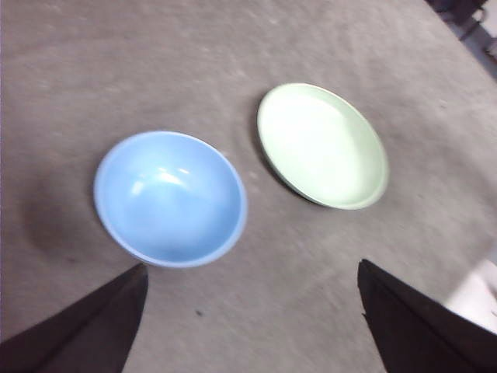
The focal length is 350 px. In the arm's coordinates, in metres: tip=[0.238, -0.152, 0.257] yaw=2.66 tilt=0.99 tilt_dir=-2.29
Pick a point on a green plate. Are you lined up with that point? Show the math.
Green plate: pixel (322, 145)
Where the gripper would land if it went straight down: (162, 364)
Offset right in the picture ≈ 0.186 m
Offset up in the picture ≈ 0.291 m
Picture right, in the arm's axes = (cos(yaw), sin(yaw)) = (cos(2.66), sin(2.66)) = (-0.886, 0.463)
Picture up, in the arm's axes = (-sin(yaw), cos(yaw)) = (-0.463, -0.886)
Move = offset right × picture right + offset up × picture up = 0.186 × (-0.886, 0.463) + 0.291 × (-0.463, -0.886) = (-0.300, -0.172) m
Goal = tip + move = (0.238, -0.152) + (-0.300, -0.172) = (-0.062, -0.324) m
Distance to move = √((-0.300)² + (-0.172)²) = 0.346 m
Lined up (within 0.02 m)? 0.346 ≥ 0.02, so no
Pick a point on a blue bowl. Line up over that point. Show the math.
Blue bowl: pixel (169, 197)
Where the gripper would land if it went straight down: (162, 364)
Offset right in the picture ≈ -0.018 m
Offset up in the picture ≈ 0.154 m
Picture right, in the arm's axes = (cos(yaw), sin(yaw)) = (cos(2.66), sin(2.66)) = (-0.886, 0.463)
Picture up, in the arm's axes = (-sin(yaw), cos(yaw)) = (-0.463, -0.886)
Move = offset right × picture right + offset up × picture up = -0.018 × (-0.886, 0.463) + 0.154 × (-0.463, -0.886) = (-0.055, -0.145) m
Goal = tip + move = (0.238, -0.152) + (-0.055, -0.145) = (0.183, -0.297) m
Distance to move = √((-0.055)² + (-0.145)²) = 0.155 m
Lined up to begin with (within 0.02 m)? 0.155 ≥ 0.02, so no
